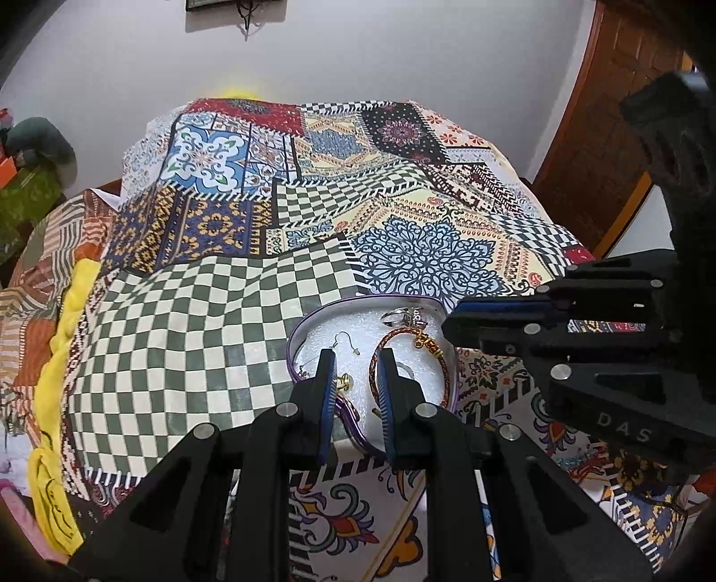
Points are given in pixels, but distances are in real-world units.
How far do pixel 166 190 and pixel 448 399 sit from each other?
34.7 centimetres

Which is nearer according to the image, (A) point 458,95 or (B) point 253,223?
(B) point 253,223

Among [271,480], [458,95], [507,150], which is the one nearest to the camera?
[271,480]

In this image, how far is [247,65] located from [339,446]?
4.253 ft

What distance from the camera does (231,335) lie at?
0.564 feet

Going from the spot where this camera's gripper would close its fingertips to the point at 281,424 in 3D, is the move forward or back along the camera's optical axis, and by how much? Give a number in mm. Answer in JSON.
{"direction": "back", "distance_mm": 58}

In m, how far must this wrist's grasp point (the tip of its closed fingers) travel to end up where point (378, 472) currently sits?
0.075

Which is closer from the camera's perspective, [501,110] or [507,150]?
[501,110]

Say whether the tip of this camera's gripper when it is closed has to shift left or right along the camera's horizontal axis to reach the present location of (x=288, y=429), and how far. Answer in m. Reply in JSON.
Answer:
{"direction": "left", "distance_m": 0.021}

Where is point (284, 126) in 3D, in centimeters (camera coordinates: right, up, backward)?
(-14.6, 31.7, -46.1)

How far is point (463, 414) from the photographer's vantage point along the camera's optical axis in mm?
151

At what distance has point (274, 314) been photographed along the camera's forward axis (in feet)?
0.626

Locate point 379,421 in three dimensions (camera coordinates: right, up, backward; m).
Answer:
(0.011, -0.071, -0.135)

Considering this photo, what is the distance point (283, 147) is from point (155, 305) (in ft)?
1.164

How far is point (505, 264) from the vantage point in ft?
0.705

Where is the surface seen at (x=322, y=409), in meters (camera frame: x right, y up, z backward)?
(-0.012, -0.039, -0.083)

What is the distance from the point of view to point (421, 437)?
0.071 meters

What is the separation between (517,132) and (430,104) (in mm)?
774

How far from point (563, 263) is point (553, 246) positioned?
3.0 centimetres

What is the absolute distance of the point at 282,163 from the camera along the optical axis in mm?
385

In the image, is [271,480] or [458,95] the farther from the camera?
[458,95]

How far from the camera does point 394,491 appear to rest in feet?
0.417

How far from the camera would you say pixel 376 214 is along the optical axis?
26.7cm

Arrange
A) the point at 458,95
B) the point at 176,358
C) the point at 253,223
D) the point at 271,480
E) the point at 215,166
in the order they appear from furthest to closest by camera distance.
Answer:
the point at 458,95, the point at 215,166, the point at 253,223, the point at 176,358, the point at 271,480

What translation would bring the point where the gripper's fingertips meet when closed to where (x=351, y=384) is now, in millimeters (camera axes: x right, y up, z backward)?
(-4, -19, -18)

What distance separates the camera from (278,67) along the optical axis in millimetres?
852

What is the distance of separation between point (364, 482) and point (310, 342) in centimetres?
9.3
